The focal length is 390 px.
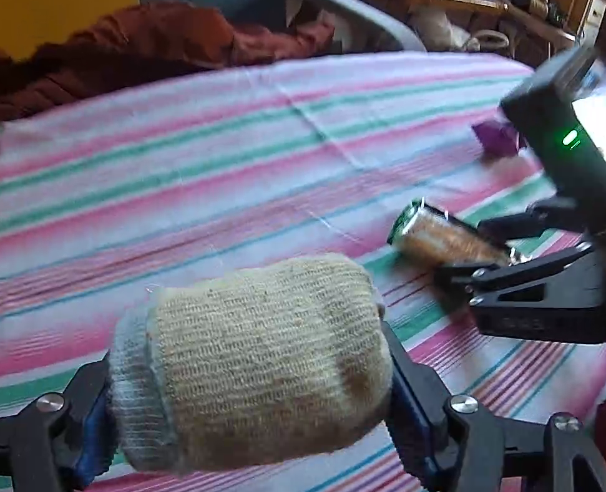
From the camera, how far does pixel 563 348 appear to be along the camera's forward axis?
0.21 m

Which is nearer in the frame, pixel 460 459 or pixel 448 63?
pixel 460 459

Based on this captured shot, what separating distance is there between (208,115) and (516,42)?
1797 millimetres

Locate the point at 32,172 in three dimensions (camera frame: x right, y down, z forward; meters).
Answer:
(-0.224, -0.060, 0.257)

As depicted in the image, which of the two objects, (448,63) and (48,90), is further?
(448,63)

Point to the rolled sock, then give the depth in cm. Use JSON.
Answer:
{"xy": [258, 362], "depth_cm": 8.3}

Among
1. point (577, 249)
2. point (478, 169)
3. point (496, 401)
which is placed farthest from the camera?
point (478, 169)

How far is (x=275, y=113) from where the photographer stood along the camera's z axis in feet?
1.14

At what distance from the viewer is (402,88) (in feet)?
1.36

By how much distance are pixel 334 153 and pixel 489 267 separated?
168 mm

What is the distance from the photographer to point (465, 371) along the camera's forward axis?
200 millimetres

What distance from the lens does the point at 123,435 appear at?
0.07 meters

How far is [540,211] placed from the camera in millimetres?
212

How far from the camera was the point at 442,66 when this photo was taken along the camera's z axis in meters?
0.49

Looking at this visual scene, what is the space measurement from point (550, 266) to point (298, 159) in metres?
0.21

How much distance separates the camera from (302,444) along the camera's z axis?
84 mm

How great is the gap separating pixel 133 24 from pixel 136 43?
0.121 feet

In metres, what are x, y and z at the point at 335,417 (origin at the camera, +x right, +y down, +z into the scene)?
(0.008, 0.041, 0.085)
